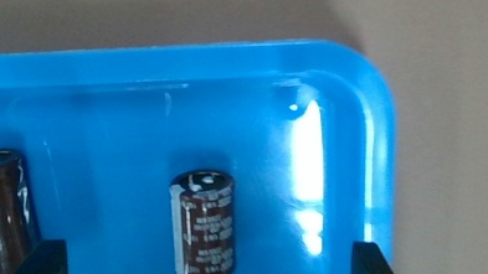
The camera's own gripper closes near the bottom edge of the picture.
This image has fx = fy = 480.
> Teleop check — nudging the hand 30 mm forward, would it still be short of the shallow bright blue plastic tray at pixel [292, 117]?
Yes.
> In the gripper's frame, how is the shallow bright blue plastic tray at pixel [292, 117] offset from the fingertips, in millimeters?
It's 36 mm to the right, 41 mm up and 73 mm forward.
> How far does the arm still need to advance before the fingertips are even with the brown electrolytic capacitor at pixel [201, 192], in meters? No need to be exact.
About 0.05 m along the axis.
